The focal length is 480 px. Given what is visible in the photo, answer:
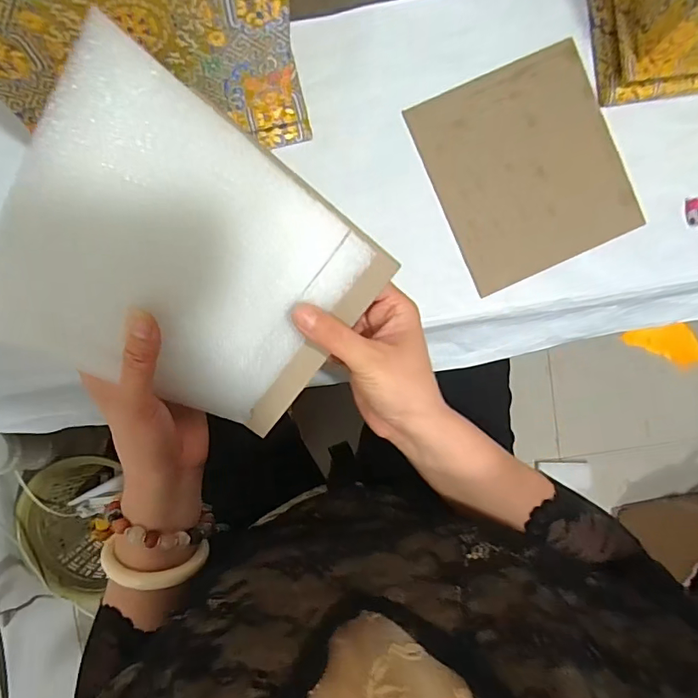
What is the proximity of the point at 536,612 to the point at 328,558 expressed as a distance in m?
0.121

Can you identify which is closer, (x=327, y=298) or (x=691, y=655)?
(x=691, y=655)

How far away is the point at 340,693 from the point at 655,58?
49.8 centimetres

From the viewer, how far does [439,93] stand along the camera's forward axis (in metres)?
0.450

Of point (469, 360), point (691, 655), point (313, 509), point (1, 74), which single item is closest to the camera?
point (691, 655)

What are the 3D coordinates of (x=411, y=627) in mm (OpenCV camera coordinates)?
(32, 147, 231)

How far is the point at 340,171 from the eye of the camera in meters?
0.443

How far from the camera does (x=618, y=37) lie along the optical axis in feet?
1.487

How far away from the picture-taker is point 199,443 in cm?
34.1

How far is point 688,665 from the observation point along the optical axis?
219mm

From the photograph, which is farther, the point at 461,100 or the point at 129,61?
the point at 461,100

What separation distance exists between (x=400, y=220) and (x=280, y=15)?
0.562ft

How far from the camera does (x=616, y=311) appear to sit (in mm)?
497

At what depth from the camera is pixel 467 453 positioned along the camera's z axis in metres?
0.346

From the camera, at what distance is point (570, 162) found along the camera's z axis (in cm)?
45.7

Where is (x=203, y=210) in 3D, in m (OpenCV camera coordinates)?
(-0.079, -0.069, 0.269)

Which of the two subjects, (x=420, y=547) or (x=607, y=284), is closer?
(x=420, y=547)

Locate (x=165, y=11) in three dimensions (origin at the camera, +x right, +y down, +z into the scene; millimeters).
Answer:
(-102, -177, 295)

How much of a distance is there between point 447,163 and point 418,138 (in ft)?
0.105

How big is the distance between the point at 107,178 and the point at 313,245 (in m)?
0.118

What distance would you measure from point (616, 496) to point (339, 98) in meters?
1.123

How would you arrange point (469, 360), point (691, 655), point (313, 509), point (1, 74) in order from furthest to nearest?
point (469, 360), point (313, 509), point (1, 74), point (691, 655)

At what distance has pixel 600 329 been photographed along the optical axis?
514 millimetres
